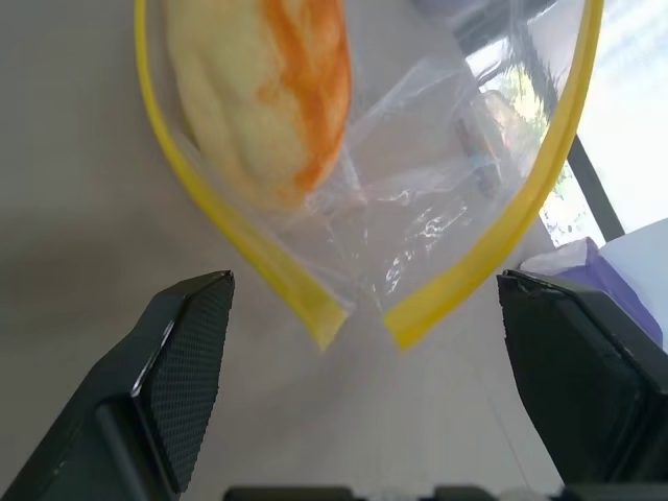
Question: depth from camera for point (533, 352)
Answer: 0.08 metres.

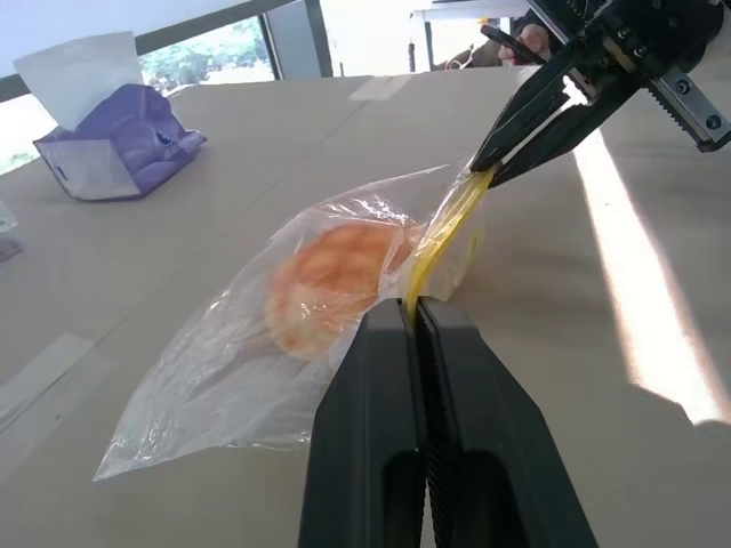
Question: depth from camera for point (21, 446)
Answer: 0.20 metres.

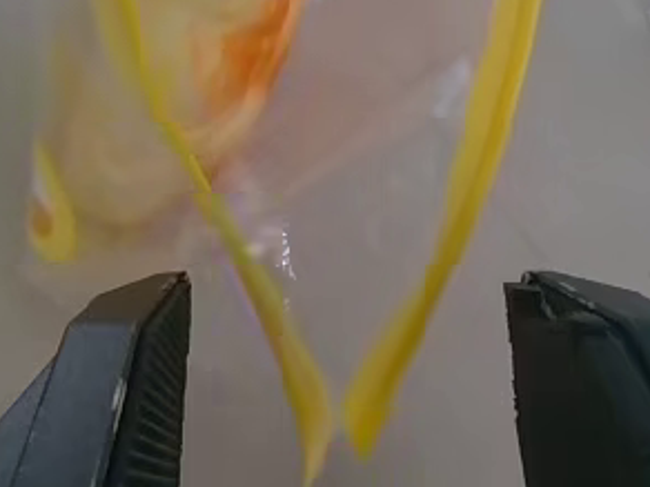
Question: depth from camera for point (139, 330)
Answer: 0.08 metres.

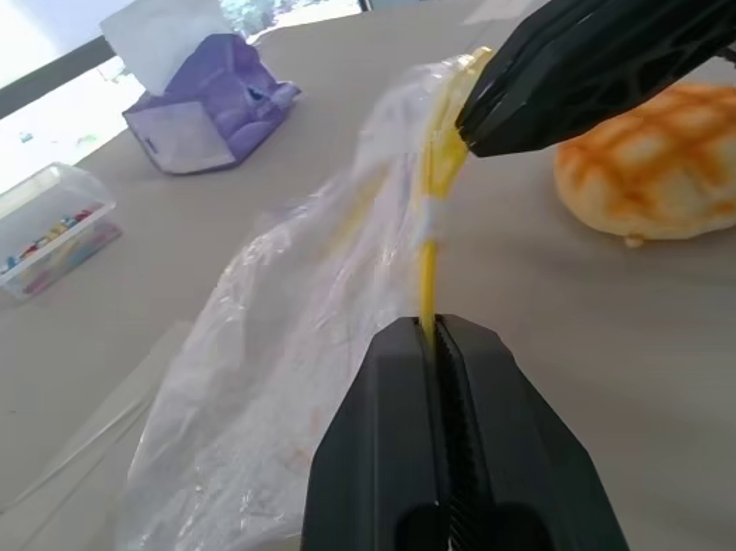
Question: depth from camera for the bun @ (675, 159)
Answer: 0.21 metres.

